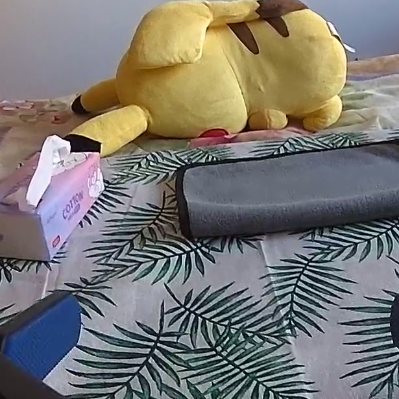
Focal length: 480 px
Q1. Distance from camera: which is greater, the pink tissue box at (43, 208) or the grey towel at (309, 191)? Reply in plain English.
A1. Of the pink tissue box at (43, 208) and the grey towel at (309, 191), the more distant from the viewpoint is the grey towel.

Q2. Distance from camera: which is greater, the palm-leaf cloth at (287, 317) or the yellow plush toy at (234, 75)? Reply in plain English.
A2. Of the palm-leaf cloth at (287, 317) and the yellow plush toy at (234, 75), the more distant from the viewpoint is the yellow plush toy.

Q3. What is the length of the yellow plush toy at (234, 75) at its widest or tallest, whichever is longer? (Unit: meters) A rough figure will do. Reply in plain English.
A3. The true length of the yellow plush toy at (234, 75), not its pixel size, is 0.38 m.

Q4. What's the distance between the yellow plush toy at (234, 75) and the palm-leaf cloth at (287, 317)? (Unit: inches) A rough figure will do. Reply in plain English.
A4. From the yellow plush toy at (234, 75) to the palm-leaf cloth at (287, 317) it is 19 in.

